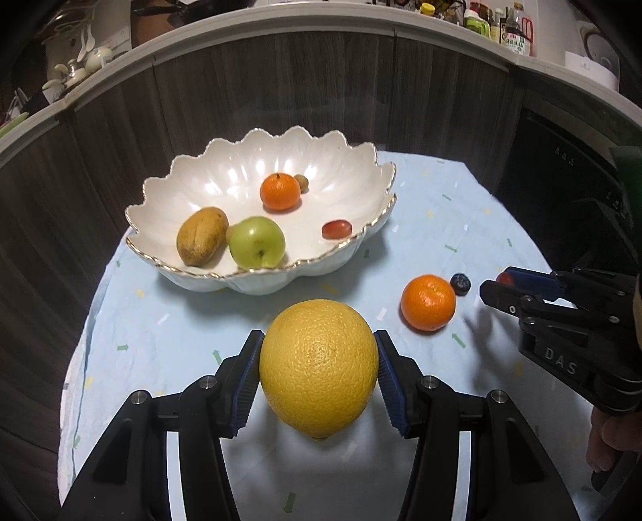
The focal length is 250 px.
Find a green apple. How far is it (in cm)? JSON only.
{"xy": [257, 242], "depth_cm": 19.1}
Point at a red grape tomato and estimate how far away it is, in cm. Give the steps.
Pixel: (337, 229)
Edge pixels: (321, 233), (352, 227)
Apparent size = sqrt((352 - 321)**2 + (233 - 227)**2) = 32 px
Physical size ~ 3.0 cm
Depth = focal length * physical size / apparent size = 250 * 3.0 / 32 = 23.4 cm
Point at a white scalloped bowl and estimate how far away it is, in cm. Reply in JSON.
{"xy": [180, 180], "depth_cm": 27.2}
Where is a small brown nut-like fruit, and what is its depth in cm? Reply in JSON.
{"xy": [302, 182], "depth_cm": 29.4}
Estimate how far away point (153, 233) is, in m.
0.210
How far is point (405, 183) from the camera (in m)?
0.334
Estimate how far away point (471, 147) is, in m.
0.560
